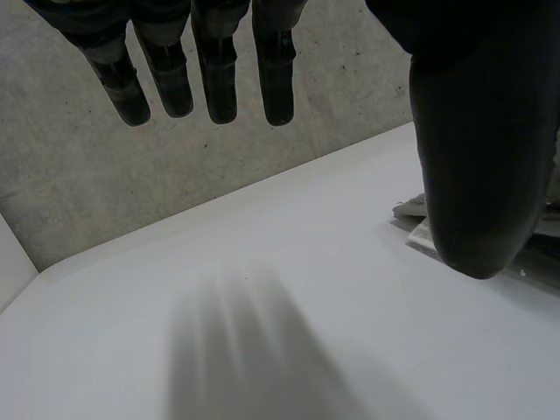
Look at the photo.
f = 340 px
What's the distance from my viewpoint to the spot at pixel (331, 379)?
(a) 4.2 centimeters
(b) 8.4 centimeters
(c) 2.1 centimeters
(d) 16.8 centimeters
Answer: d
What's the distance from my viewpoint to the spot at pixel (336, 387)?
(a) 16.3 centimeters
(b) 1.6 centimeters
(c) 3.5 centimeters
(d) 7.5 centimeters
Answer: a
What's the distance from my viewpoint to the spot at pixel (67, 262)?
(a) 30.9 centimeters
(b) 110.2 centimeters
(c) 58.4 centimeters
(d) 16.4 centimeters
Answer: c
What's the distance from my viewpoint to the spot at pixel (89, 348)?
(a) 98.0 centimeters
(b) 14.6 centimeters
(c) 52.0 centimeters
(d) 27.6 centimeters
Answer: d
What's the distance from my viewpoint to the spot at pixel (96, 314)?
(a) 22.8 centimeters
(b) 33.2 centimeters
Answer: b
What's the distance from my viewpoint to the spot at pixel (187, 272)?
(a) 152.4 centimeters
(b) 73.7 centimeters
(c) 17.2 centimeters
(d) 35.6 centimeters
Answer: d
